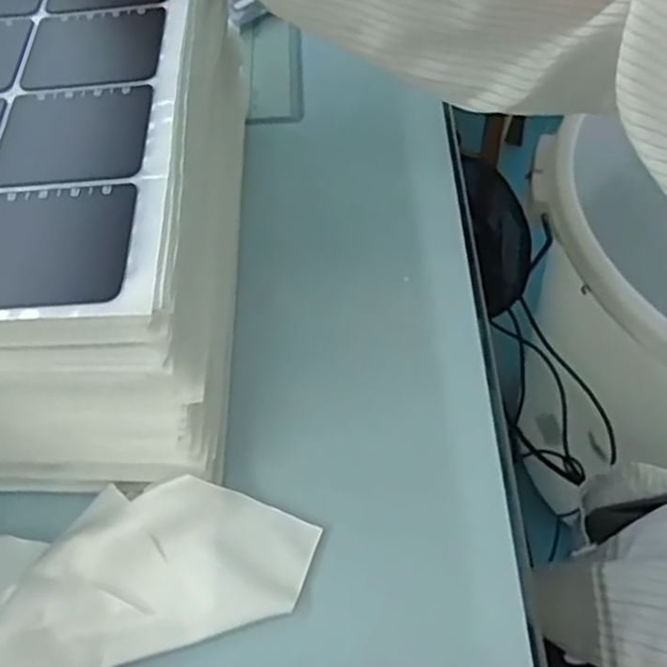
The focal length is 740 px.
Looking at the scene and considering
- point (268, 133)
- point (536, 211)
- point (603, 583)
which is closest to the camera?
point (603, 583)

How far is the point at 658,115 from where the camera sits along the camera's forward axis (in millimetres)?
329

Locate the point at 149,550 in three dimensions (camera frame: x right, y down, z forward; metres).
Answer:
(-0.079, 0.092, 0.319)

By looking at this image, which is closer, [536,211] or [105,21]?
[105,21]

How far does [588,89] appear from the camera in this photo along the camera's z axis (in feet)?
1.25

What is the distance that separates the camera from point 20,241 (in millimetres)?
240

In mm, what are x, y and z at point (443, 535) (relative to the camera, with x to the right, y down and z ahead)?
(49, 92, 354)

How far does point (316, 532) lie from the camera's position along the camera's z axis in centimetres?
33.1

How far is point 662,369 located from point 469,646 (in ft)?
1.40

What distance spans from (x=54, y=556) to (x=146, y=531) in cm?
3.8

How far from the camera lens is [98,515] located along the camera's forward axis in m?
0.32

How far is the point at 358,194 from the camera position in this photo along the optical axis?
51.3 centimetres

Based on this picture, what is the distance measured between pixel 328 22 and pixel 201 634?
289 mm

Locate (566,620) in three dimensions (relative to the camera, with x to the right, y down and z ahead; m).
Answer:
(0.122, 0.151, 0.419)

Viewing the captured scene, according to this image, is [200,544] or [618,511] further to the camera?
[618,511]

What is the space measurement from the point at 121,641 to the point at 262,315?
264 mm

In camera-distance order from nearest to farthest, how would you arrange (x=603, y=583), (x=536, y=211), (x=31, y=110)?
(x=31, y=110), (x=603, y=583), (x=536, y=211)

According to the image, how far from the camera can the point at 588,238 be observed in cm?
68.0

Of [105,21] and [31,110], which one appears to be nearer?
[31,110]

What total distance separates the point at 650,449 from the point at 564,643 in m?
0.37

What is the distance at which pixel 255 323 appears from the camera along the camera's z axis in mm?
523

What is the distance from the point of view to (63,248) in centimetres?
23.7

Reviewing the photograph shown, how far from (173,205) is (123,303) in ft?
0.14
